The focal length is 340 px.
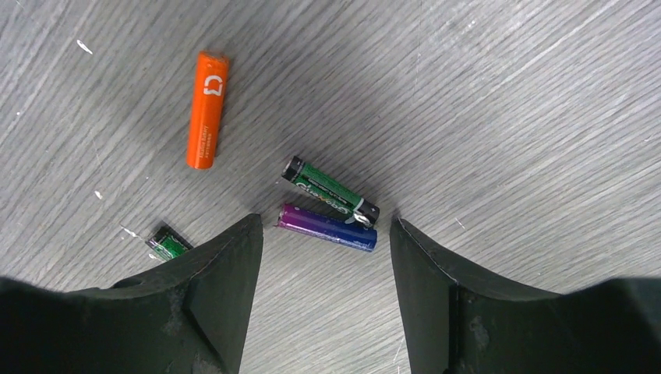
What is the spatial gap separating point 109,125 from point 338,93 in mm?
92

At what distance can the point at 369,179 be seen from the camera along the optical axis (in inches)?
5.52

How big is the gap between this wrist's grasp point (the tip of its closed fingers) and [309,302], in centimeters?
5.1

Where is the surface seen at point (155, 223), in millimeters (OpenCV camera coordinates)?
(-82, 16, 156)

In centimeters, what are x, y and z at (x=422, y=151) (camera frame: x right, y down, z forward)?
(3.6, -1.5, 13.4)

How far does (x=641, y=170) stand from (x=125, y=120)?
207 millimetres

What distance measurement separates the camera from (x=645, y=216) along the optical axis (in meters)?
0.144

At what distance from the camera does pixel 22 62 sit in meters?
0.123

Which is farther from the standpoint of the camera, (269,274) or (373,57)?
(269,274)

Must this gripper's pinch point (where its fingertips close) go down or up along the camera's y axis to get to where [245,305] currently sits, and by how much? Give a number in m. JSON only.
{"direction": "down", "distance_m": 0.025}

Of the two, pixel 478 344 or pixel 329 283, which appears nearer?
pixel 478 344

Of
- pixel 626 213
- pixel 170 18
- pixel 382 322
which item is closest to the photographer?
pixel 170 18

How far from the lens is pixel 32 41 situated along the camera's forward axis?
0.119 meters

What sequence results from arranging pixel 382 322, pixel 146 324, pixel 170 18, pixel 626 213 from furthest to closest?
1. pixel 382 322
2. pixel 626 213
3. pixel 170 18
4. pixel 146 324

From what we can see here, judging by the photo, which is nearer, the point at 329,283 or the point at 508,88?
the point at 508,88

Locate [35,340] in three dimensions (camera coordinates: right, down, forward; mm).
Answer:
(-35, 18, 40)

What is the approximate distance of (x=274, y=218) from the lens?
15.2cm

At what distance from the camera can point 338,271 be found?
0.542 feet

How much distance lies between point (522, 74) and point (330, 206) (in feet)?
0.291

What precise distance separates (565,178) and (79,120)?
19.7 centimetres

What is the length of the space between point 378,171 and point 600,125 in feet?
0.279

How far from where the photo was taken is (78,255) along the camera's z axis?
0.167 m

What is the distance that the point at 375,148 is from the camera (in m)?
0.134

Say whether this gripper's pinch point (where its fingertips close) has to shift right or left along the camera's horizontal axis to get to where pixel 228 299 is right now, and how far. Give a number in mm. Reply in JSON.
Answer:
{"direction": "left", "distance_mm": 28}

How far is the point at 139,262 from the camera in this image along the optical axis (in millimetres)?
168

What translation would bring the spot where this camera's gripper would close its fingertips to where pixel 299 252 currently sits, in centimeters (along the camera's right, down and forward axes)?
(-1.2, 1.4, 1.1)

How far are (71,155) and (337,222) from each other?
0.116m
